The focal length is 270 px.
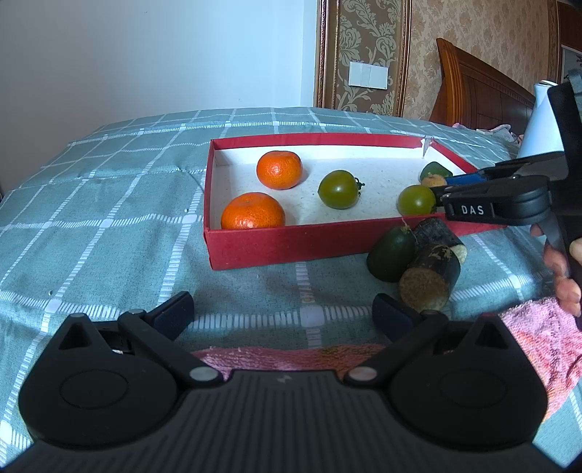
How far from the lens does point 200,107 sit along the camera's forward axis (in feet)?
2.627

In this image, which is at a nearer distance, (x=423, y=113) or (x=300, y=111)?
(x=300, y=111)

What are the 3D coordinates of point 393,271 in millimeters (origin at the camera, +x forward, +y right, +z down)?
(166, 72, 27)

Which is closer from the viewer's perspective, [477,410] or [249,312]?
[477,410]

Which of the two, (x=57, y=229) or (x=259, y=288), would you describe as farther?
(x=57, y=229)

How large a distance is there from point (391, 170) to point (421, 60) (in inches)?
38.83

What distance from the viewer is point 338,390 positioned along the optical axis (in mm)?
54

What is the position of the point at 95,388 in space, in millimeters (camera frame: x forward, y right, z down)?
(45, -45, 38)

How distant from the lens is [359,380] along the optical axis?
58mm

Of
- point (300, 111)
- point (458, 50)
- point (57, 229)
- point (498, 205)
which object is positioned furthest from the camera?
point (458, 50)

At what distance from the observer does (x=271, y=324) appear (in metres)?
0.147

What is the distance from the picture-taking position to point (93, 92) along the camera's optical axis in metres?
0.633

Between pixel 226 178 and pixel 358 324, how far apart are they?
8.28 inches

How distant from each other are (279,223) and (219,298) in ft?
0.203

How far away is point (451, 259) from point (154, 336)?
163 mm

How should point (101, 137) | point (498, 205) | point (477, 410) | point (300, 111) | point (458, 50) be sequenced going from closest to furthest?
point (477, 410) → point (498, 205) → point (101, 137) → point (300, 111) → point (458, 50)

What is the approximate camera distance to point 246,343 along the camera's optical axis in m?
0.136

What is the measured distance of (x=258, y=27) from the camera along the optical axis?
698mm

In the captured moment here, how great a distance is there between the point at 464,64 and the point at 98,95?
1516 mm

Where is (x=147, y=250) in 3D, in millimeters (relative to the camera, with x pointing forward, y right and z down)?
(192, -106, 16)

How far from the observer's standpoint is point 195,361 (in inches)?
2.63

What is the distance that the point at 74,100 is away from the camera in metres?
0.615

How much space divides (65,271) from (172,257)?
98 mm
